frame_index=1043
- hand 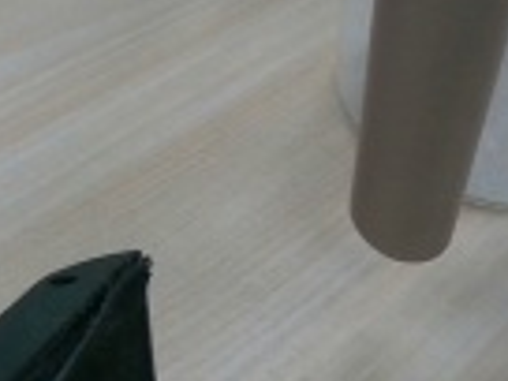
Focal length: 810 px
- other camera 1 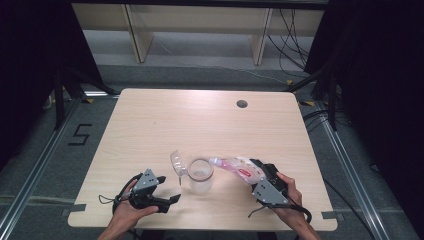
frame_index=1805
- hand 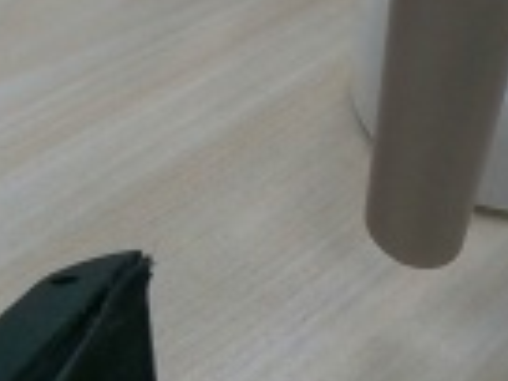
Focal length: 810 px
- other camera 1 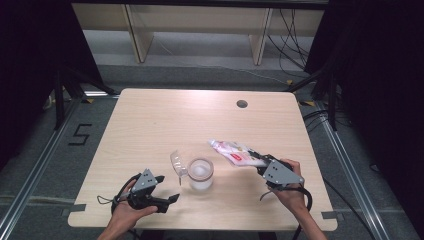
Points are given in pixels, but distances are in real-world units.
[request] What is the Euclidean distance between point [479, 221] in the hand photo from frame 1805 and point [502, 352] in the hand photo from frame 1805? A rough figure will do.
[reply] 3 cm
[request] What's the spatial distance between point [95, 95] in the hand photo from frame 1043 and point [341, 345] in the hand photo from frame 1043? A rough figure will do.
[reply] 8 cm
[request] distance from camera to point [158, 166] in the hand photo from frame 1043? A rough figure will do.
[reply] 18 cm
